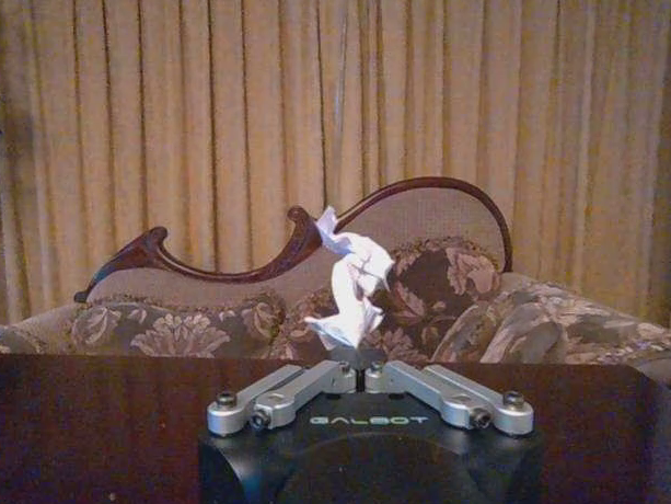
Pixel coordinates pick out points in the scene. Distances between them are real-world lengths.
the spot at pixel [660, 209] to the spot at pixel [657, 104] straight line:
0.50 metres.
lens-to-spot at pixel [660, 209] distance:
2.08 metres.
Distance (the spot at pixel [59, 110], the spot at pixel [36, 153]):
0.26 metres.
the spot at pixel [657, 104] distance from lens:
2.04 metres.
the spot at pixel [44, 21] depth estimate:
2.11 metres.
